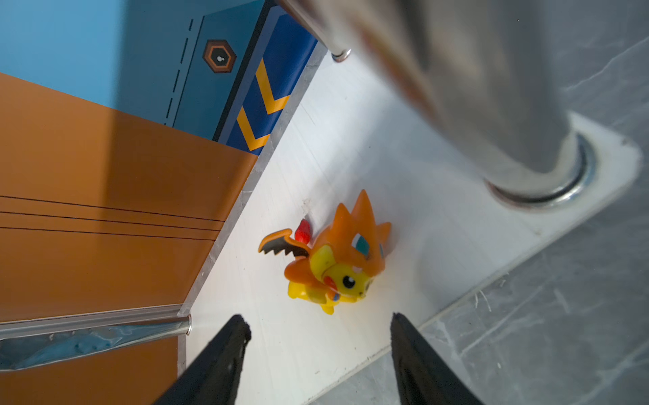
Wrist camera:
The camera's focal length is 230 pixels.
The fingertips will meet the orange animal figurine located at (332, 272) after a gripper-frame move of 9mm right, 8mm up and 20mm forward.
